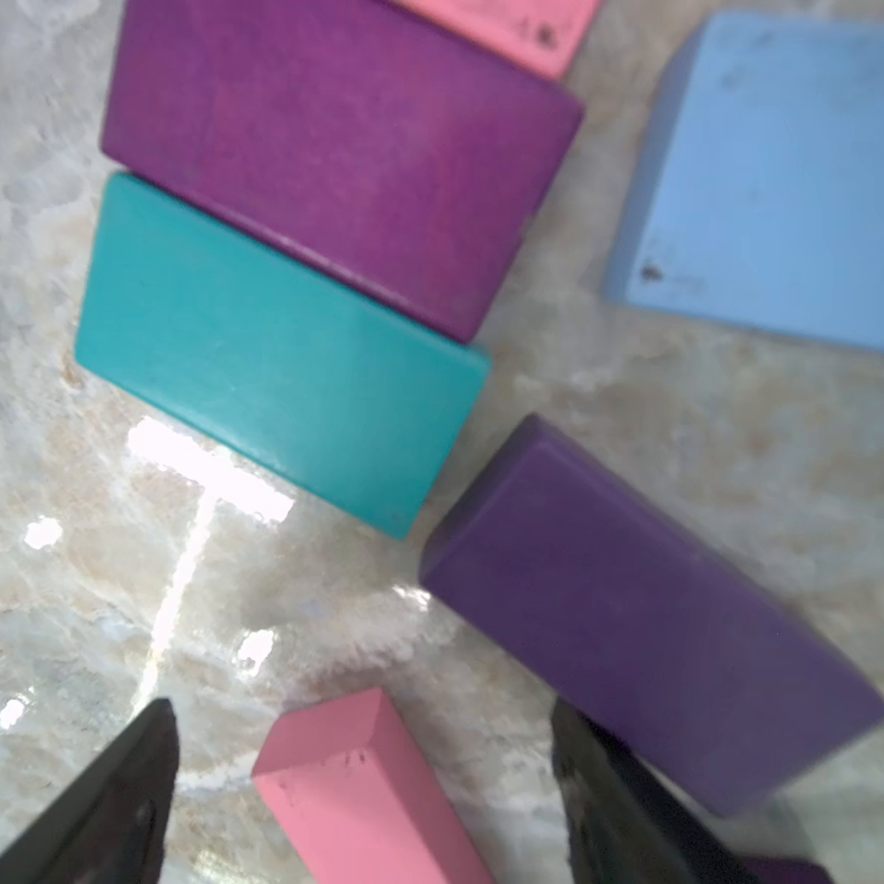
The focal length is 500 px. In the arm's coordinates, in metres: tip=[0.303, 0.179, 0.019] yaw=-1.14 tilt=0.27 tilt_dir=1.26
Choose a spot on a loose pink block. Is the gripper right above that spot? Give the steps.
Loose pink block: at (355, 796)
Spot straight below the gripper: (375, 724)
Error right in the picture ≈ -0.004 m
Error up in the picture ≈ -0.013 m
Picture right, in the arm's axes = (cos(yaw), sin(yaw)) = (cos(-1.14), sin(-1.14)) = (0.418, -0.909)
Picture up, in the arm's axes = (-sin(yaw), cos(yaw)) = (0.909, 0.418)
Move = error right × picture right + error up × picture up = -0.004 × (0.418, -0.909) + (-0.013) × (0.909, 0.418) = (-0.013, -0.002) m
Goal = tip + move = (0.303, 0.179) + (-0.013, -0.002) = (0.290, 0.177) m
Length of the move = √((-0.013)² + (-0.002)²) = 0.013 m
Lined up (within 0.02 m)? 0.013 < 0.02, so yes
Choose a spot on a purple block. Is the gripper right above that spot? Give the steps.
Purple block: at (645, 650)
Spot straight below the gripper: (375, 724)
Error right in the picture ≈ 0.041 m
Error up in the picture ≈ 0.027 m
Picture right, in the arm's axes = (cos(yaw), sin(yaw)) = (cos(-1.14), sin(-1.14)) = (0.418, -0.909)
Picture up, in the arm's axes = (-sin(yaw), cos(yaw)) = (0.909, 0.418)
Move = error right × picture right + error up × picture up = 0.041 × (0.418, -0.909) + 0.027 × (0.909, 0.418) = (0.042, -0.026) m
Goal = tip + move = (0.303, 0.179) + (0.042, -0.026) = (0.345, 0.153) m
Length of the move = √(0.042² + (-0.026)²) = 0.049 m
Lined up (within 0.02 m)? 0.049 ≥ 0.02, so no
